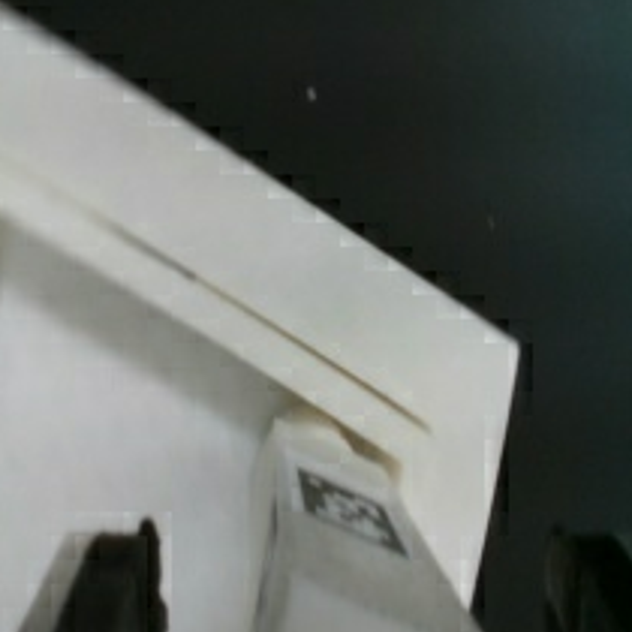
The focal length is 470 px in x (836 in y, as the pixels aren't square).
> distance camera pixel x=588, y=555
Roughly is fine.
8 cm
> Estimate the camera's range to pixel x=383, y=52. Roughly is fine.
15 cm
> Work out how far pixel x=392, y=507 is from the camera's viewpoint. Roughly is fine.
11 cm
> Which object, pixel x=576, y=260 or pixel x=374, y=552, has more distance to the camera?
pixel x=576, y=260
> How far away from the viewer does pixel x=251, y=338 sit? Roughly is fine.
12 cm
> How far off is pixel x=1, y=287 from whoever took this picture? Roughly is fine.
14 cm
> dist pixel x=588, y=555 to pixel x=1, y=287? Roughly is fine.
15 cm
